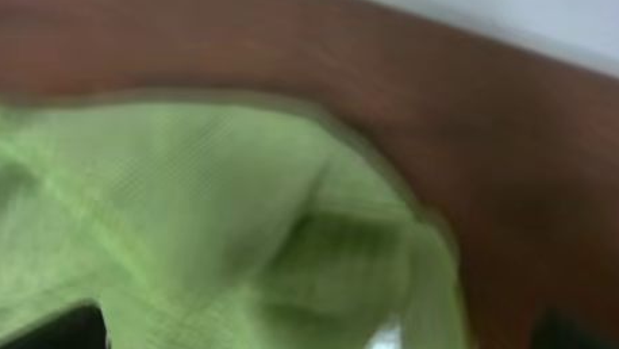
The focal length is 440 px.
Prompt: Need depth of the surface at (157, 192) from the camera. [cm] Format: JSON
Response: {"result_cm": 20.5}

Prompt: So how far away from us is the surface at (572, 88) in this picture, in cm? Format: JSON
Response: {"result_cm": 24.8}

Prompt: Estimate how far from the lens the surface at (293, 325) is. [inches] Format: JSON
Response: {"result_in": 7.5}

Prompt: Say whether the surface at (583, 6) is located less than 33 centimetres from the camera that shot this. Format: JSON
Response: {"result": true}

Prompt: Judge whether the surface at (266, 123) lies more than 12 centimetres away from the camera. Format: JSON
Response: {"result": true}

